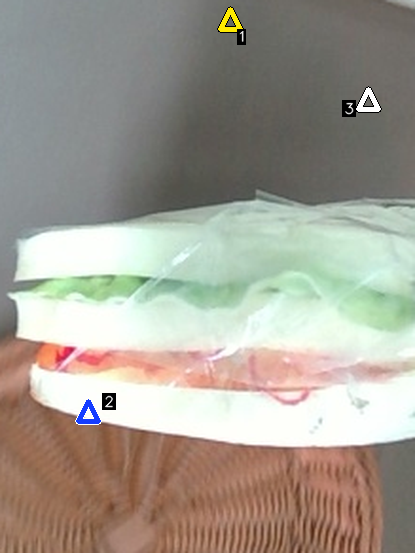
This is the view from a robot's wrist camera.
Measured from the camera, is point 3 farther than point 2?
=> yes
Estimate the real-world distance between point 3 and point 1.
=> 0.095 m
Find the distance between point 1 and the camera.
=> 0.411 m
